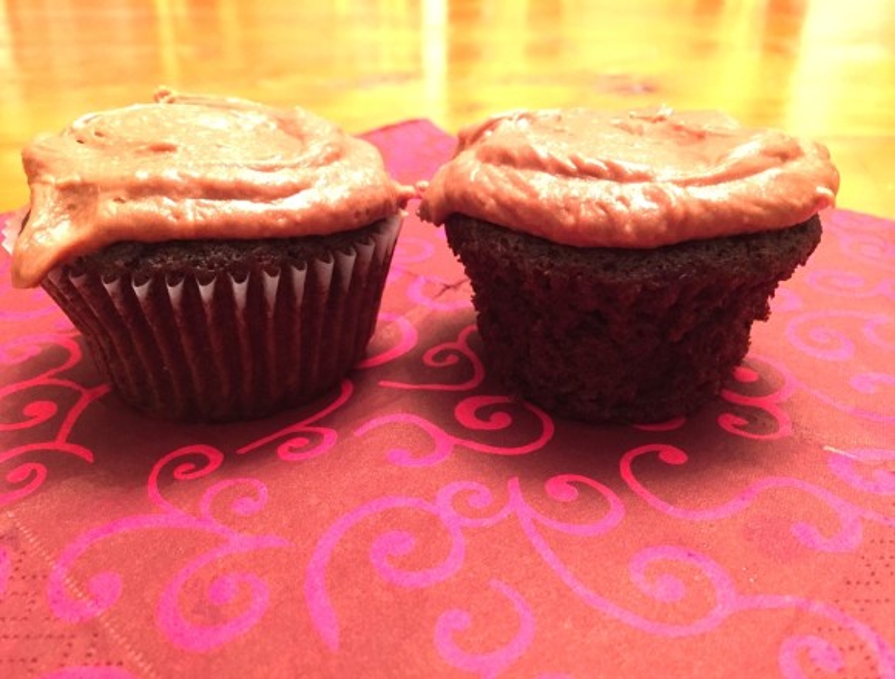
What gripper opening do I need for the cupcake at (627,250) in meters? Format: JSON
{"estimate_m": 0.062}
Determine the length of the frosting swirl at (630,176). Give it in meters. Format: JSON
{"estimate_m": 0.069}
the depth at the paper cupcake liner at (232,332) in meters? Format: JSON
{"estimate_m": 0.231}
